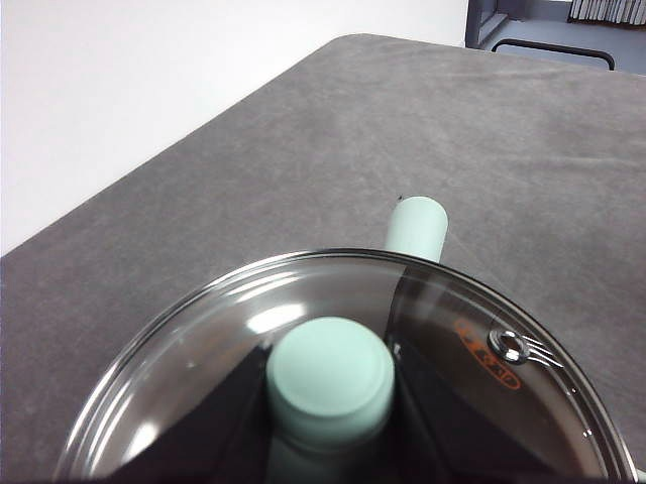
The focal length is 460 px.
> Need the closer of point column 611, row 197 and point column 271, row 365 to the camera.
Point column 271, row 365.
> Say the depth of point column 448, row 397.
3.4 inches.
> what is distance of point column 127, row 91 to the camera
18.9 inches.
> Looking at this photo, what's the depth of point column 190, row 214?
17.8 inches.
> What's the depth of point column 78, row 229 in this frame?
17.6 inches.
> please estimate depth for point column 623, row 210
16.2 inches.
